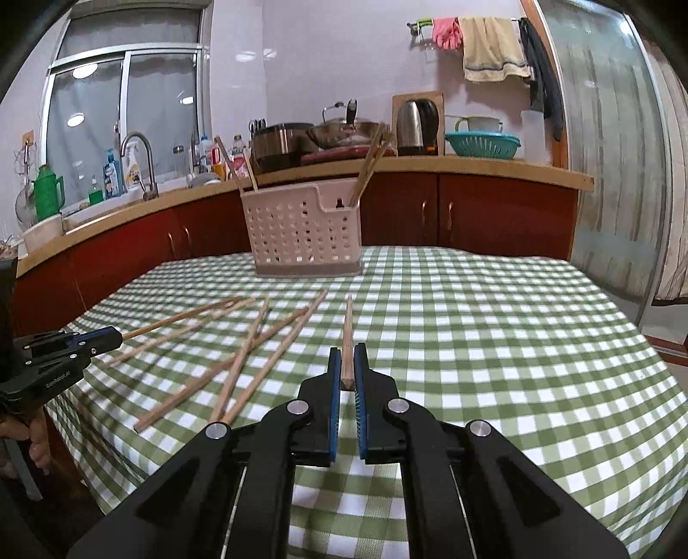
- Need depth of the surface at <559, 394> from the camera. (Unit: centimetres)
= 15.2
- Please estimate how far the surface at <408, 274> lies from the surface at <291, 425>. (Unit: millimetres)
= 348
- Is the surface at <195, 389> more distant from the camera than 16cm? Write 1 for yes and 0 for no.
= 1
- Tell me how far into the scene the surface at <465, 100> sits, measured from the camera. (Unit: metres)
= 0.849
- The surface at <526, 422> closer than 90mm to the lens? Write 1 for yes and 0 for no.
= 0
